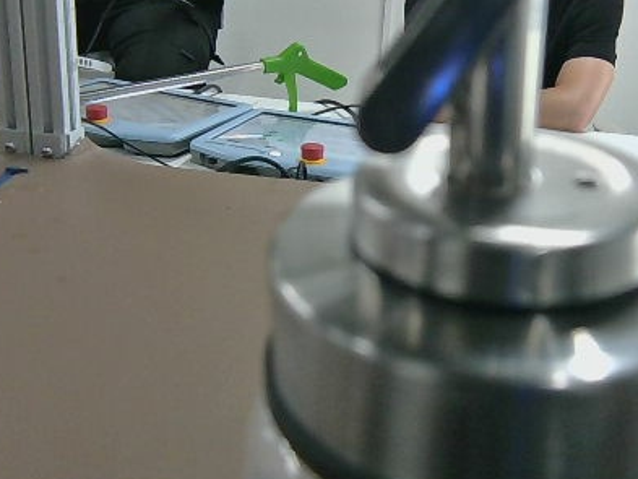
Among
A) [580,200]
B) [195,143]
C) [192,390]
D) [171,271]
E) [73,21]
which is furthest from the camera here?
[195,143]

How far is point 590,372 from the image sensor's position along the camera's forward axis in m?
0.14

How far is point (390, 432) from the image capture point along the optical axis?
14.8 cm

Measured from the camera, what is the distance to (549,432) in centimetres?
13.9

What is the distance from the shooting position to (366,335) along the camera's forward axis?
0.492ft

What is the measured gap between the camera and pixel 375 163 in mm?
174

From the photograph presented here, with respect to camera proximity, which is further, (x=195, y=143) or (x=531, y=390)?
(x=195, y=143)

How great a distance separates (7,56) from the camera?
630mm

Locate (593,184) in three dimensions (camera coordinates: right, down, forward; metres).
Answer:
(0.063, -0.013, 0.167)

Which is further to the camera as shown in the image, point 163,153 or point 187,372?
point 163,153

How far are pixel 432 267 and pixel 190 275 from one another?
0.36 metres

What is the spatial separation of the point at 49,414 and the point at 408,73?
283 millimetres

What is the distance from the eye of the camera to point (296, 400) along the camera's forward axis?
0.540 ft

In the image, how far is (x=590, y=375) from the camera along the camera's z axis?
0.14 metres

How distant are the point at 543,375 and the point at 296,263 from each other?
62 millimetres

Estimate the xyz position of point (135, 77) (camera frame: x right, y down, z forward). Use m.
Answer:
(-0.354, -0.316, 1.481)

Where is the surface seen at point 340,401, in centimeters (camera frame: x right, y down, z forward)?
(0.4, 3.3, 15.4)

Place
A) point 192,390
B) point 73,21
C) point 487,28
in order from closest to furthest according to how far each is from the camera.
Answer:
point 487,28 → point 192,390 → point 73,21

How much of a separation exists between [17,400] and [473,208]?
0.29 m

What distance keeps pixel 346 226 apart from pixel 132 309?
29.5 cm

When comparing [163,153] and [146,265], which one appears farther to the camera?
[163,153]

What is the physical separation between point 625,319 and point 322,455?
0.228ft

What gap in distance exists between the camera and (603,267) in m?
0.15
